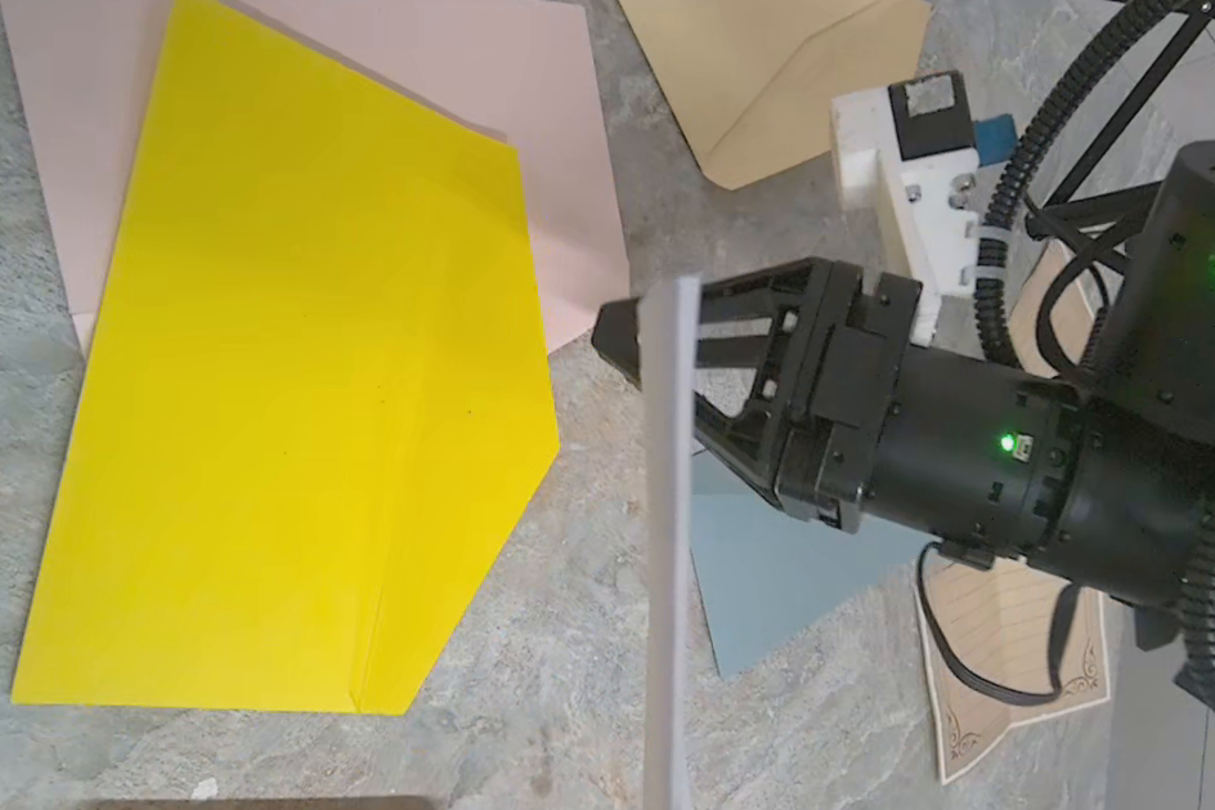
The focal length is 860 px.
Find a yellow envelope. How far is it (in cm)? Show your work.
Pixel: (314, 438)
Edges: (94, 343), (554, 449)
Size in the image = √((554 - 94)² + (449 - 343)²) = 472 px
True size ≈ 16.8 cm
Depth = focal length · true size / size in the image = 860 · 16.8 / 472 = 30.6 cm
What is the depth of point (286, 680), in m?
0.310
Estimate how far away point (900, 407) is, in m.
0.269
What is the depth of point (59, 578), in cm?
26.8
